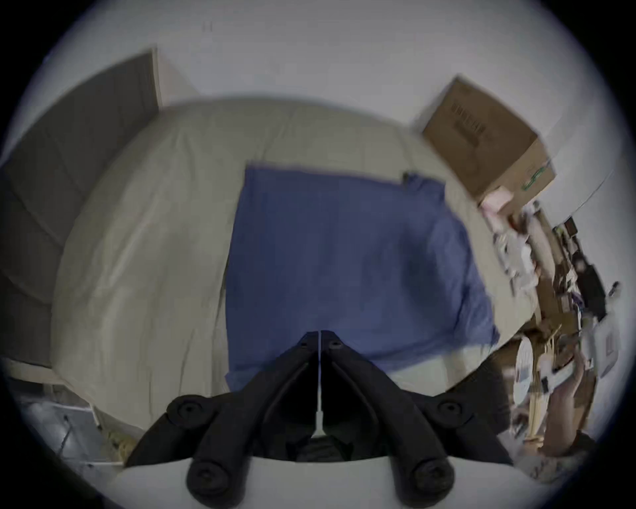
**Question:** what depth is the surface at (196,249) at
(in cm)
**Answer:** 24.6 centimeters

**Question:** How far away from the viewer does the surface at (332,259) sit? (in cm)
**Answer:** 30.0 centimeters

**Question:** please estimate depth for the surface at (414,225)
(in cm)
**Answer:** 39.0 centimeters

